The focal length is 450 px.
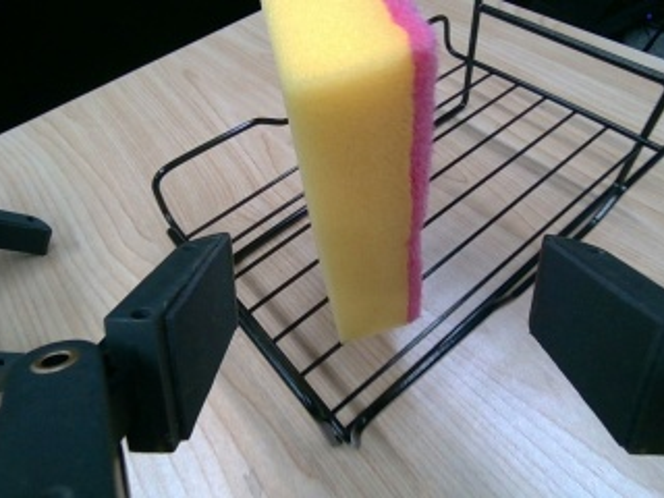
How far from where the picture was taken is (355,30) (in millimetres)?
80

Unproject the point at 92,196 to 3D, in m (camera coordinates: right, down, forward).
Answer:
(-0.149, -0.033, 0.285)

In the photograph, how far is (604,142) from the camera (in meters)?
0.254

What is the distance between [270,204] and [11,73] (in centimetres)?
43.3

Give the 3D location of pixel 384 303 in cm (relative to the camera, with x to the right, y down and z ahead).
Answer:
(1.7, 1.8, 14.3)

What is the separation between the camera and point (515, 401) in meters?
0.176

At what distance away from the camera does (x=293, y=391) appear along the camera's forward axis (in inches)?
5.71

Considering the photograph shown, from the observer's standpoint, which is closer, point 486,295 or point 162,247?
point 486,295

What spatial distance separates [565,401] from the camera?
17.3cm

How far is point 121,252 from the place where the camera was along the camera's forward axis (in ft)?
0.829

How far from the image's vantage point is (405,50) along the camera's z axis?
0.077 metres

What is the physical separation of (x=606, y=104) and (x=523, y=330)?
0.173m

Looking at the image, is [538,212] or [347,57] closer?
[347,57]

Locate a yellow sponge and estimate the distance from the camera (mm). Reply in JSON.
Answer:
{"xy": [355, 156], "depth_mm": 92}

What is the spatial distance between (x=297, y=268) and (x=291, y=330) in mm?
36

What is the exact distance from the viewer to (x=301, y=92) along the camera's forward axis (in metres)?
0.080

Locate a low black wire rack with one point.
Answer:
(532, 156)

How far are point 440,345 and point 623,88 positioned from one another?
220 mm

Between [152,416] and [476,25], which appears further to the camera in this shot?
[476,25]
